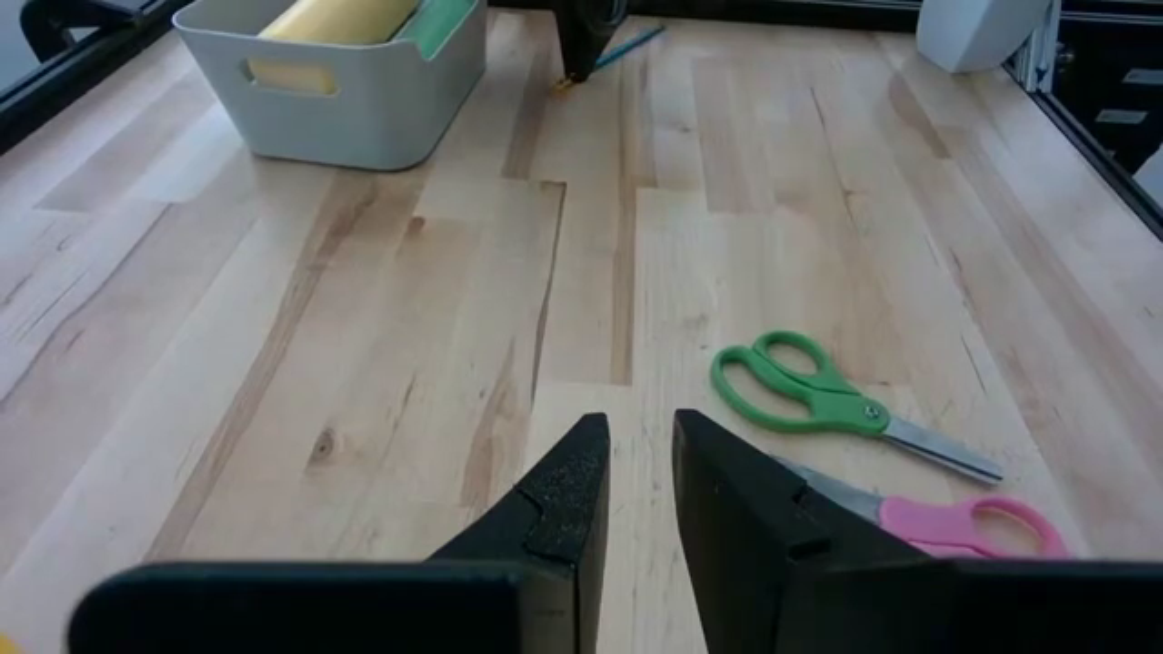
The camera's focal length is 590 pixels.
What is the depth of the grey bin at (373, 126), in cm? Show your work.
Physical size ≈ 16.7 cm
Edge pixels: (211, 85), (473, 85)
Apparent size = 473 − 211 = 262 px
Distance from the camera = focal length × physical size / apparent size = 590 × 16.7 / 262 = 37.6 cm
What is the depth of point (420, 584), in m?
0.035
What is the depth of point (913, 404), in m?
0.268
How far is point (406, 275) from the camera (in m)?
0.313
